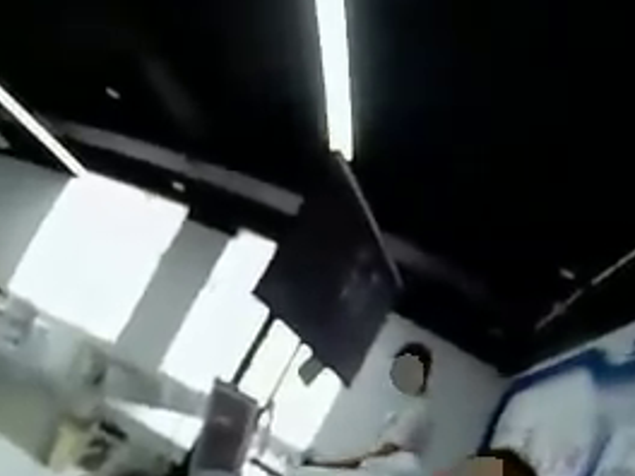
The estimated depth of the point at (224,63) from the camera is 334.7cm.
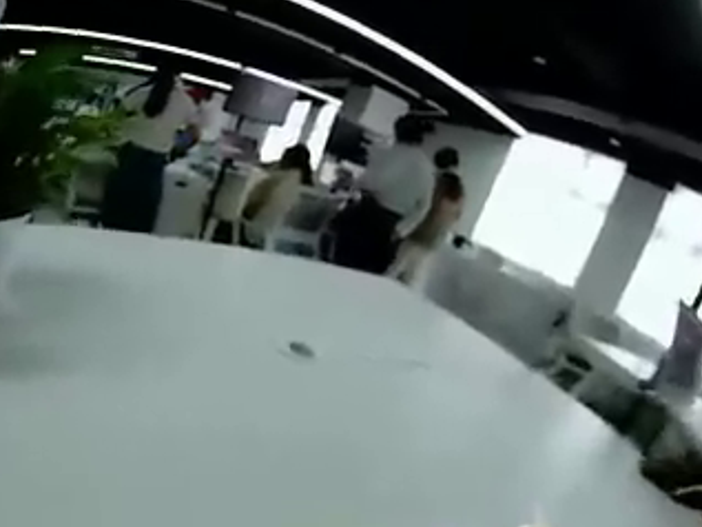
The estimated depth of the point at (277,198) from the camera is 291.6cm.
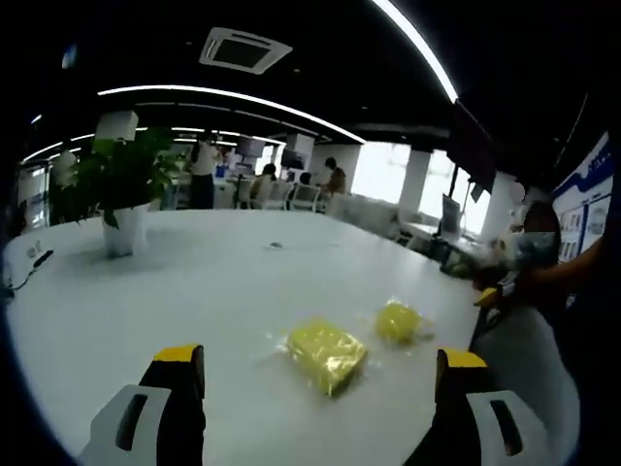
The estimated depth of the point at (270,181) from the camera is 269.0cm.
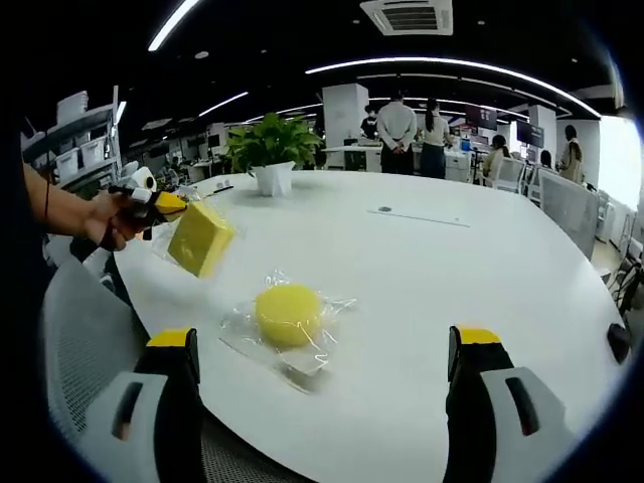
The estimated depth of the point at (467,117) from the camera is 218.7cm.
